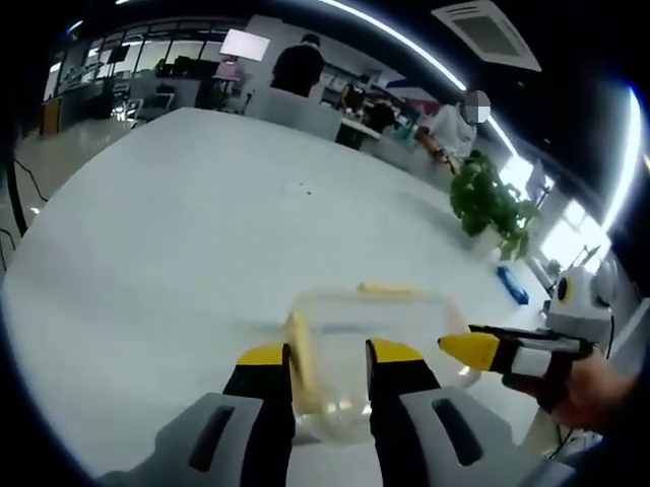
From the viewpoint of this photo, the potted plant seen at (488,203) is 20 inches away.
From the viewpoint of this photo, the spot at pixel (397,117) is 147 inches away.
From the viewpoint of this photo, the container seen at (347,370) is 6 inches away.
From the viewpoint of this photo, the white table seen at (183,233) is 8 inches away.
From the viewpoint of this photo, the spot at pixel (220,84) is 103 inches away.
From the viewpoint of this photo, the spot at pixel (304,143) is 28 inches away.
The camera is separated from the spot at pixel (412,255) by 16 inches.
